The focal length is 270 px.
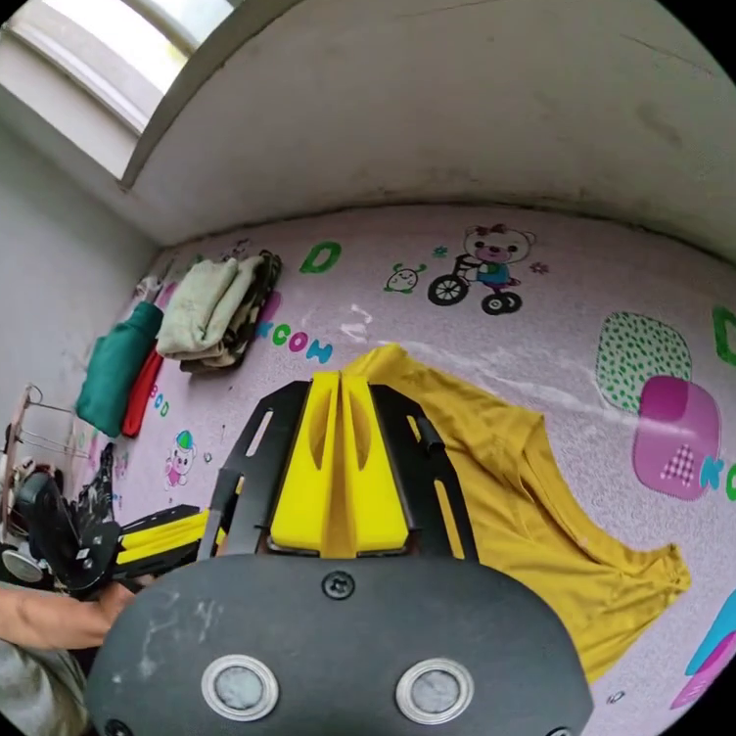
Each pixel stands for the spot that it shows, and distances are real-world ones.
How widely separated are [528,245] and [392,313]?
23.1 centimetres

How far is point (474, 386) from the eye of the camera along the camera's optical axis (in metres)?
0.30

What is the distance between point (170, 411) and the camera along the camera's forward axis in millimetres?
558

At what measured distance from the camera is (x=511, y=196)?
14.69 inches

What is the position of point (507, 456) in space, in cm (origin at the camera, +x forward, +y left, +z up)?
(23.9, -13.5, -8.3)

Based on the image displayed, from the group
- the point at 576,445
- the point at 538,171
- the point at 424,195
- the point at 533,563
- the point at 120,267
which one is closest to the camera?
the point at 533,563

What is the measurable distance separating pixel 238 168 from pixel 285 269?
309 millimetres

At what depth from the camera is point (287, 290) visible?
52.9cm

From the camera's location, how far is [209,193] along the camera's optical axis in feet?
2.13

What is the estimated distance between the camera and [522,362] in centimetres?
29.5

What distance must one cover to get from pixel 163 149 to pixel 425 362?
0.87 meters

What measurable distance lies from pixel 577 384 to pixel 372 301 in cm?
30.4

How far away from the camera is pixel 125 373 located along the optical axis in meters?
0.58

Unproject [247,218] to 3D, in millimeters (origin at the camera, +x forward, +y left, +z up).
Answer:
(734, 369, 471)

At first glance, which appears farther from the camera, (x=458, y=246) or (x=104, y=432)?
(x=104, y=432)

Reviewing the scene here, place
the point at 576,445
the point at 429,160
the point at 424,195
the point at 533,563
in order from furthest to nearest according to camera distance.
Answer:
the point at 424,195 → the point at 429,160 → the point at 576,445 → the point at 533,563

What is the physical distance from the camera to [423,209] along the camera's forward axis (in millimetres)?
461

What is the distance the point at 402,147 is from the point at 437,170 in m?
0.07

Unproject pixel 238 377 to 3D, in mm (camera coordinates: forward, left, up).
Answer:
(490, 249, -18)

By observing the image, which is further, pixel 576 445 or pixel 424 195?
pixel 424 195

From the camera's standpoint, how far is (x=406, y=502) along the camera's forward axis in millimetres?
67

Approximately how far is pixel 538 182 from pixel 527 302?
0.21 meters
